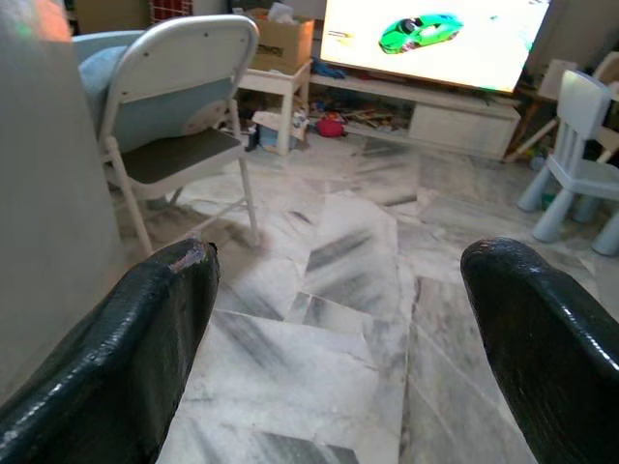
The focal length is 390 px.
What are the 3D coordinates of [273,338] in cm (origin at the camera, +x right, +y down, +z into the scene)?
(-9.5, 30.6, 107.3)

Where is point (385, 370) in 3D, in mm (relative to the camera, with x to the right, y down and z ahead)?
(205, 379, 1032)

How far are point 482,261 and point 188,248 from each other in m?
0.067

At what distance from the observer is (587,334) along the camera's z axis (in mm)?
62

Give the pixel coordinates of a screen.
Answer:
[436, 39]

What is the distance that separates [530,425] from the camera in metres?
0.075

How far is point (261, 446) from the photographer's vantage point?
33.30 inches

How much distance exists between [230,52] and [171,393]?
103.1 cm

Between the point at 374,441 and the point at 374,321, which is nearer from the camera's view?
the point at 374,441

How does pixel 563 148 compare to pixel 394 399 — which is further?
pixel 563 148

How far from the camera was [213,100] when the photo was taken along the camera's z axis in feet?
3.565

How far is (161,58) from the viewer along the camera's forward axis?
804 millimetres

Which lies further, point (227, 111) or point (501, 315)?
point (227, 111)

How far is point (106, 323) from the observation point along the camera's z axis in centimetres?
6.1

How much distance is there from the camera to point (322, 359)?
3.402ft

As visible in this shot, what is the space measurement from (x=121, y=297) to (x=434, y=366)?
1.123 m

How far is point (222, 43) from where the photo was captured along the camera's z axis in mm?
923

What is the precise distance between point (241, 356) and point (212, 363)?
0.245ft
